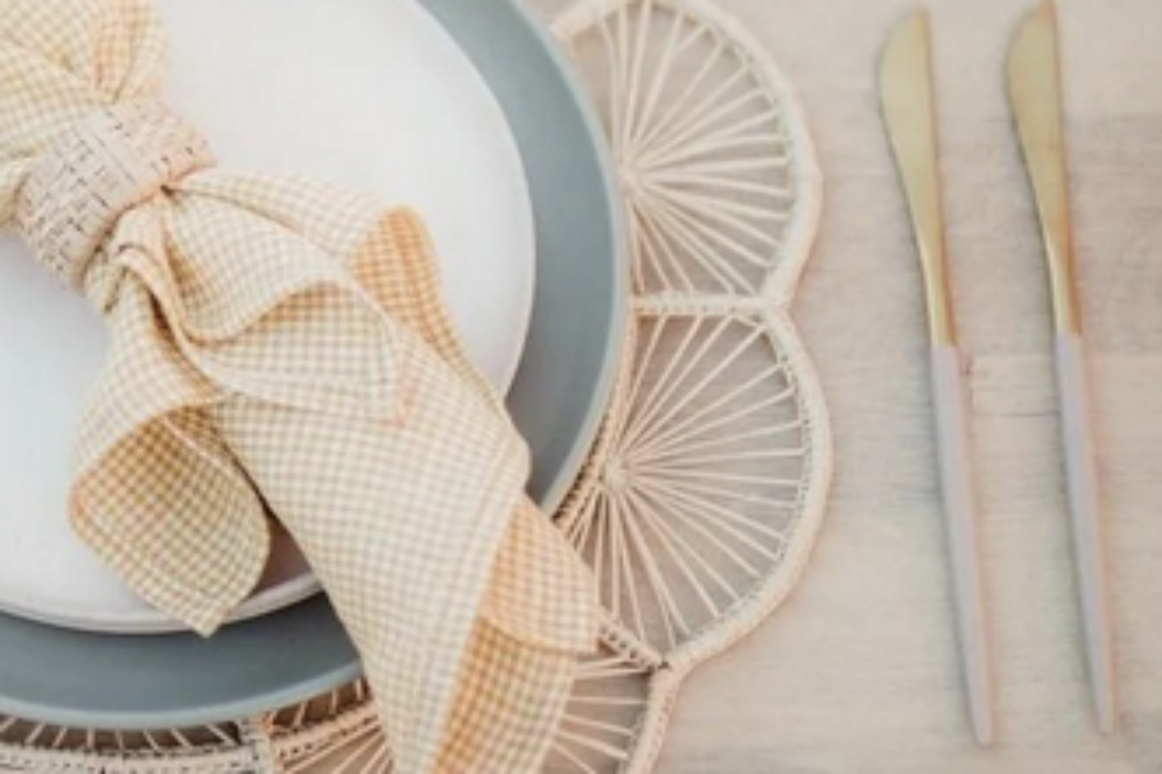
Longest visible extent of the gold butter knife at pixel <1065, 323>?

The physical length of the gold butter knife at pixel <1065, 323> comes to roughly 20.3 cm.

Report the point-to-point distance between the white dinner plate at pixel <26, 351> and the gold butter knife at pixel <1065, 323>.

The white dinner plate at pixel <26, 351> and the gold butter knife at pixel <1065, 323> sit about 28.5 cm from each other.

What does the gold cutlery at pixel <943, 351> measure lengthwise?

At its longest, the gold cutlery at pixel <943, 351> measures roughly 20.2 cm.

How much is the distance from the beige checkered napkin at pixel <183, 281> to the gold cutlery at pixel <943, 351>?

The Euclidean distance from the beige checkered napkin at pixel <183, 281> to the gold cutlery at pixel <943, 351> measures 21.7 cm.

